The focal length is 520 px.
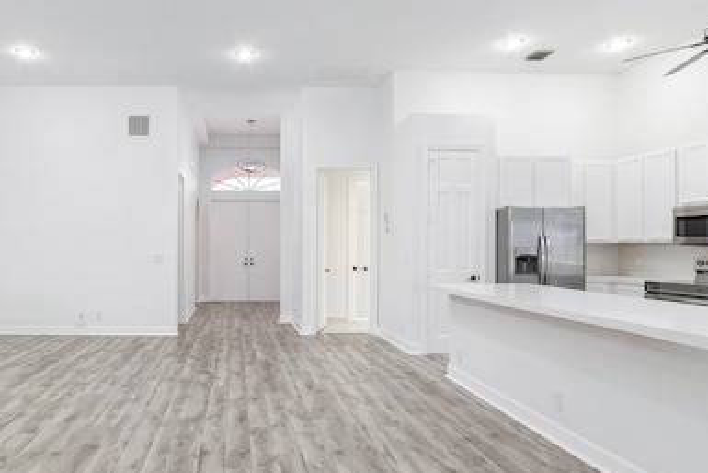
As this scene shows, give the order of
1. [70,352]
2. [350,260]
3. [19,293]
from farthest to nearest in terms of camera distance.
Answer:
[350,260]
[19,293]
[70,352]

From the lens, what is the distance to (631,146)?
7019 mm

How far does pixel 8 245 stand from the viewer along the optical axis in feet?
20.7

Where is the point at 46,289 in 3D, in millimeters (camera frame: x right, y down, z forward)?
(-4180, 725, 6385)

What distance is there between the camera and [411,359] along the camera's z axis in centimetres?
565

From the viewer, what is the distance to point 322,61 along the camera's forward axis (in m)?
6.19

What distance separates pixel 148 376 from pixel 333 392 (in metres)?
1.73

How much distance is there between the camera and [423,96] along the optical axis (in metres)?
6.75

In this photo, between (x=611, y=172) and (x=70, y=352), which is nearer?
(x=70, y=352)

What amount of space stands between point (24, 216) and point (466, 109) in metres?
5.97

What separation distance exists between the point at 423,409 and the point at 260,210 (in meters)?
7.97

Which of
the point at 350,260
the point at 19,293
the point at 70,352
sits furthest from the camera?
the point at 350,260

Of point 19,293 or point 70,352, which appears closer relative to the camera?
point 70,352

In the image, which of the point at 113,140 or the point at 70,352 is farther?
the point at 113,140

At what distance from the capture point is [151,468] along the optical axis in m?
2.60

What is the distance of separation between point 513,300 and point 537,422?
31.4 inches

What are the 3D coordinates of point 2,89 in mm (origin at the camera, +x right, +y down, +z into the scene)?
(-4781, -2015, 6331)

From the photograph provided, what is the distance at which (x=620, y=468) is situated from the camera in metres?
2.86

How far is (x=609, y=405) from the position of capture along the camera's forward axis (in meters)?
2.98

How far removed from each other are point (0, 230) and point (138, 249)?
1884 mm

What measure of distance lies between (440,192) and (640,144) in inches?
104

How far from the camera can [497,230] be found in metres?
6.15

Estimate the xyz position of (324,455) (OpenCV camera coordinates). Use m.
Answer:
(-0.19, 1.25, 2.94)
